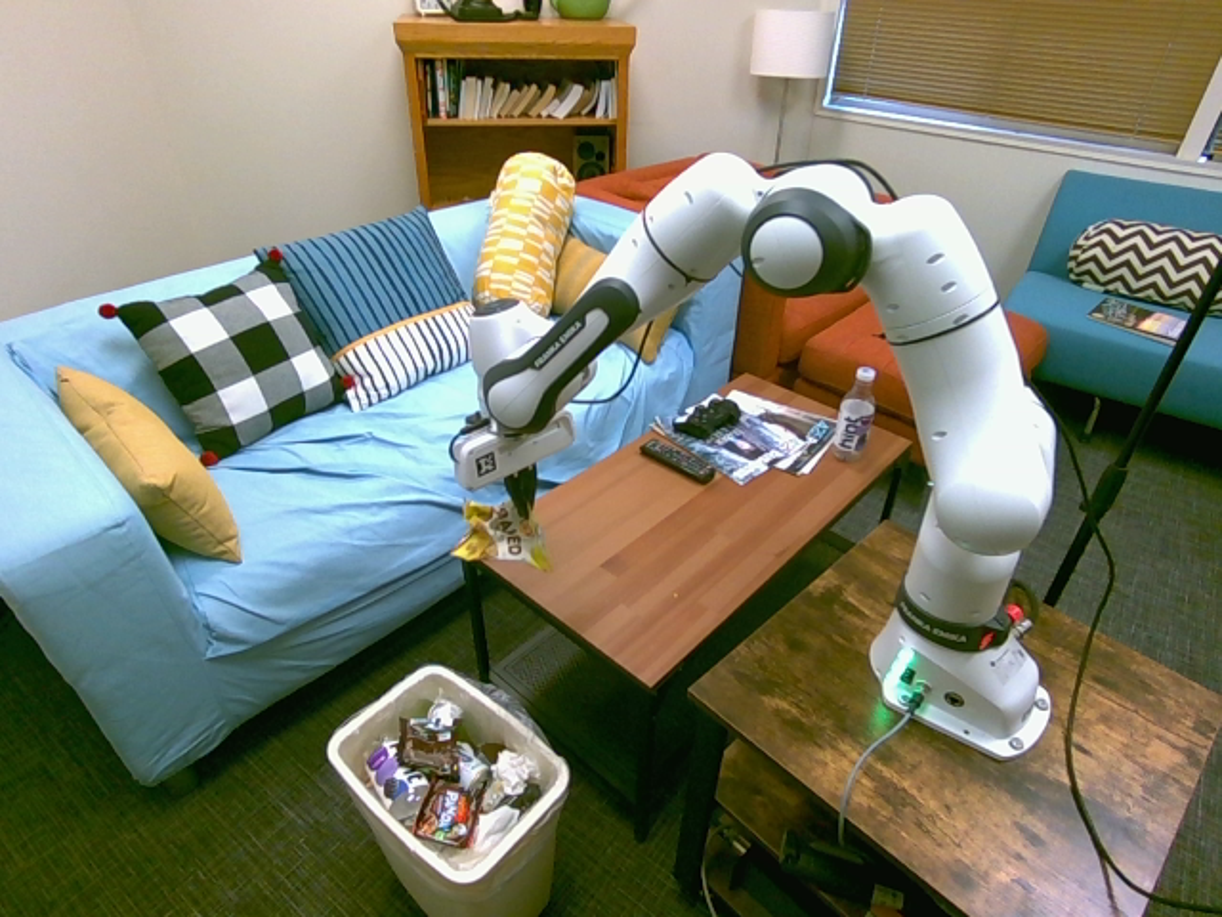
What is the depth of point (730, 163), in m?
0.77
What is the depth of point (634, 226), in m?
0.84
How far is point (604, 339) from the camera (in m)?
0.85
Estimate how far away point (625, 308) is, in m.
0.83
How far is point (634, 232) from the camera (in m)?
0.83
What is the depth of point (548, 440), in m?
1.13
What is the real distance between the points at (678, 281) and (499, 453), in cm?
39.0
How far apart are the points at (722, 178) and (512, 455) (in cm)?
50.3
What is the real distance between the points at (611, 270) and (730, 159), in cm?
16.6
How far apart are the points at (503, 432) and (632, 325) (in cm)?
29.5
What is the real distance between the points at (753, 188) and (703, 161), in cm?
5.9
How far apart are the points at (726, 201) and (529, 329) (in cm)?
32.4
